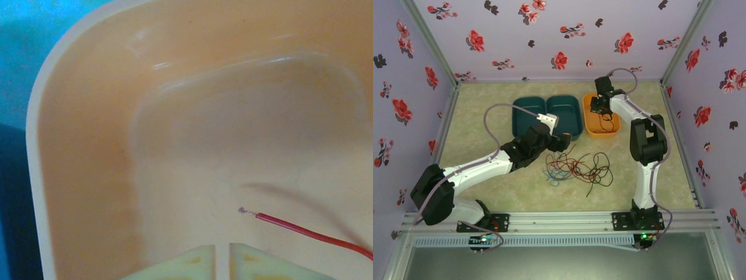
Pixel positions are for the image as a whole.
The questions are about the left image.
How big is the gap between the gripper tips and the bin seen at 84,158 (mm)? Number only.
78
